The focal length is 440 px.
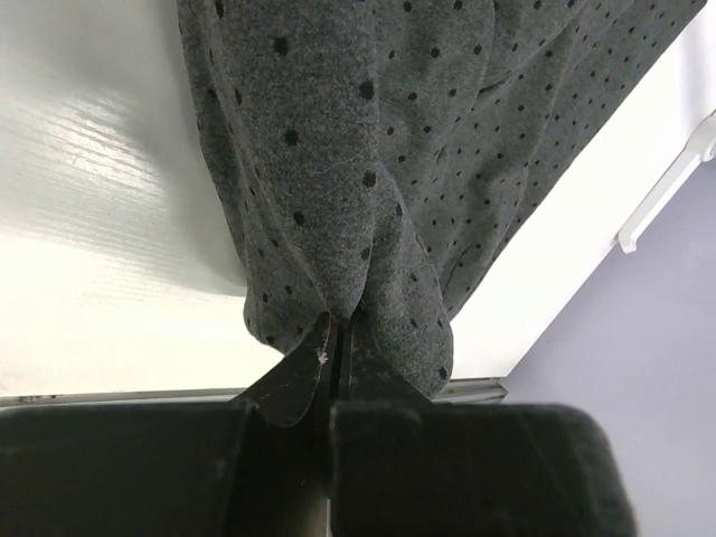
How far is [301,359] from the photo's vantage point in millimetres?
100

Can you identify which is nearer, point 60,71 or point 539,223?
point 60,71

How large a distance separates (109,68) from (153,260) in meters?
0.093

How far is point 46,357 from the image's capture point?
22.0 cm

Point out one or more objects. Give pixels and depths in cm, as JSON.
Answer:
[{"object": "table", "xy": [113, 281], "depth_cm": 21.7}, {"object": "skirt", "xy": [337, 134], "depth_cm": 10.4}]

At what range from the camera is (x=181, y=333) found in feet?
0.865

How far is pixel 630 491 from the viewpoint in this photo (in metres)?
0.655

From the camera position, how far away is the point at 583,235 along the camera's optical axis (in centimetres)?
57.7

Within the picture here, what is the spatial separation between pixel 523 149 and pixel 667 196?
45.1 centimetres

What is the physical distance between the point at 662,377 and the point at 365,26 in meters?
0.755

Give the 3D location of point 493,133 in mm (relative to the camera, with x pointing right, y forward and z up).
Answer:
(95, 311, 101)

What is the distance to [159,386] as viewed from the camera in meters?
0.279

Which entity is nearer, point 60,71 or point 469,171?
point 60,71

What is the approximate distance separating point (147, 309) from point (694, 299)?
74.5cm

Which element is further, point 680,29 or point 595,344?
point 595,344

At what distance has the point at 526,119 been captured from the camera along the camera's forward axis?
12.17 inches

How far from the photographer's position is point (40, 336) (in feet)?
0.692

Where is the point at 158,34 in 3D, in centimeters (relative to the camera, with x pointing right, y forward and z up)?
(-7.8, 16.6, 9.2)
